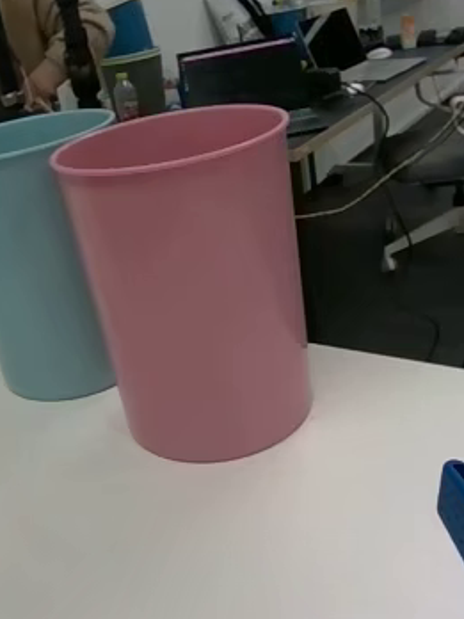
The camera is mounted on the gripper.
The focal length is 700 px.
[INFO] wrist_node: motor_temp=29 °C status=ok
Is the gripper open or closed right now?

I can't tell, since at most a bit of blue at the right edge might be part of the gripper.

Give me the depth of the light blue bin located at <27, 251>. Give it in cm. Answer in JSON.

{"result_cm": 53.6}

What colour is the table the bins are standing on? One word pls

White

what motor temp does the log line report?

The log line reports a motor temp of 29 °C.

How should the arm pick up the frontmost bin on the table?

Grip it gently by the top rim so the thin wall doesn't get squashed.

